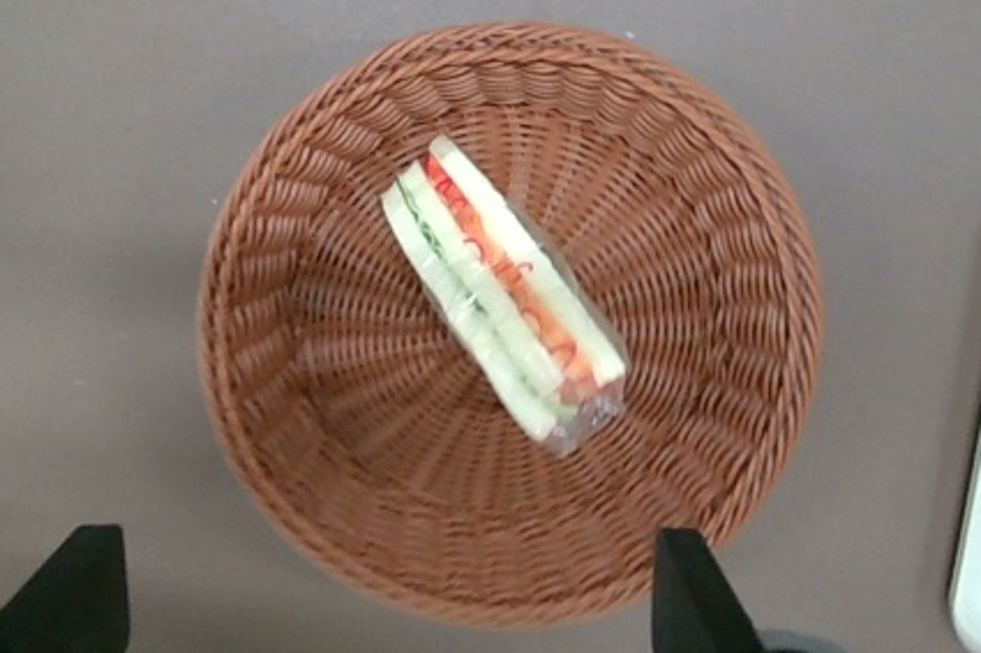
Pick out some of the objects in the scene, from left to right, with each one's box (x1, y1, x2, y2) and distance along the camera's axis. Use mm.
1. brown wicker basket: [201, 23, 819, 625], 469 mm
2. wrapped sandwich: [383, 136, 628, 455], 351 mm

